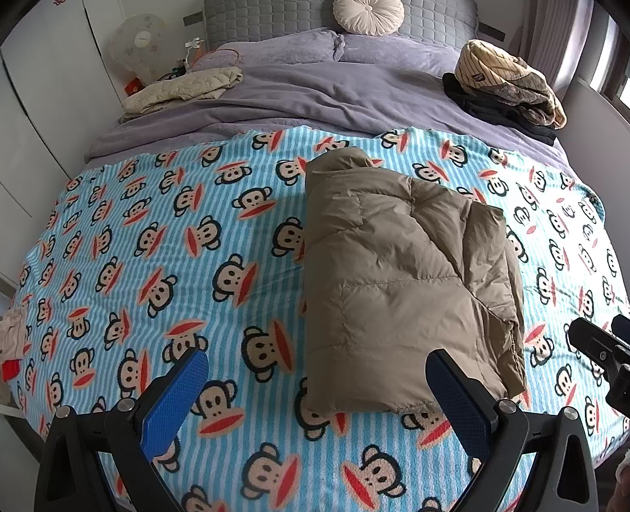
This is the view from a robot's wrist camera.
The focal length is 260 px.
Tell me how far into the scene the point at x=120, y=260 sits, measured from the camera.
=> about 41.7 centimeters
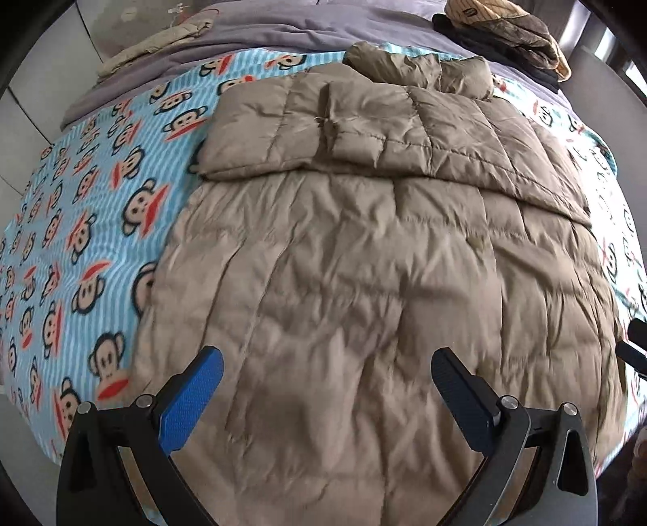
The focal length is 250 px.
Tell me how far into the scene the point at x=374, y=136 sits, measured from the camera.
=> about 19.8 centimeters
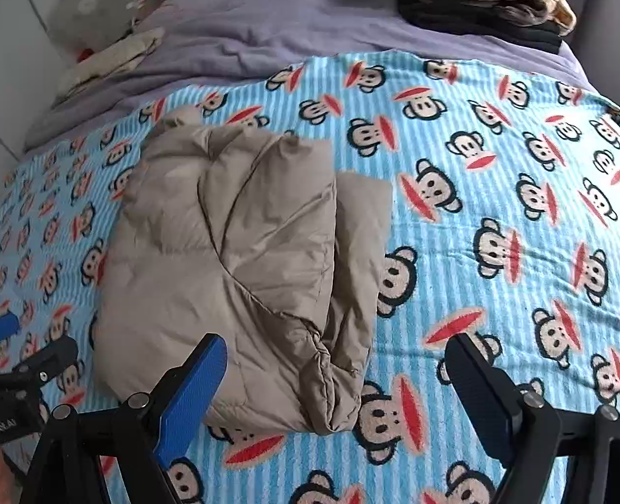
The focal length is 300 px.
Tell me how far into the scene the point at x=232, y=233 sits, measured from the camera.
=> about 23.4 centimeters
